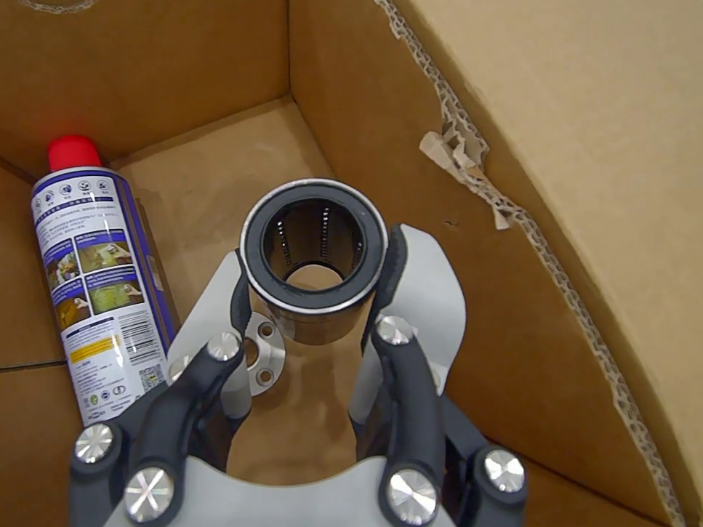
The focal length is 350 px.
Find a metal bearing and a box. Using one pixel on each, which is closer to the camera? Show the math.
Metal bearing: pixel (314, 227), depth ≈ 13.2 cm
Box: pixel (191, 31), depth ≈ 20.3 cm
Compare the depths: 13.2 < 20.3
Answer: metal bearing
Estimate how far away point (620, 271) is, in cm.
10.2
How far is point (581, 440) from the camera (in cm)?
12.4
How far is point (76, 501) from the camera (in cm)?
6.2
